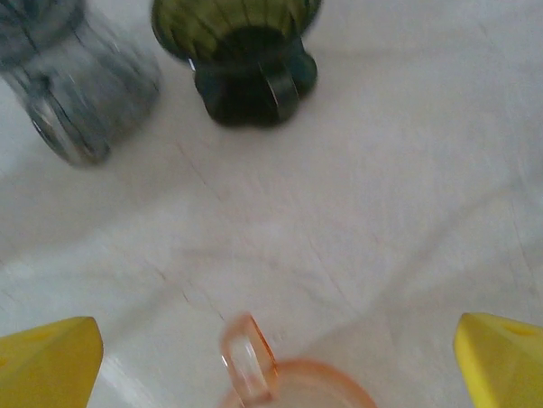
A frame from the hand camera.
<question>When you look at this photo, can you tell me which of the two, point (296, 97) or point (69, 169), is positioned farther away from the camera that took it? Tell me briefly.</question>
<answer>Of point (296, 97) and point (69, 169), the one farther from the camera is point (69, 169).</answer>
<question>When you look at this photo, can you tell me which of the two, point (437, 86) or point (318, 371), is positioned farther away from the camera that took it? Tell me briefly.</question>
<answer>Of point (437, 86) and point (318, 371), the one farther from the camera is point (437, 86).</answer>
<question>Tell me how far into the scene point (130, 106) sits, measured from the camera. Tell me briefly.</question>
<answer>Point (130, 106) lies at roughly 25.7 cm from the camera.</answer>
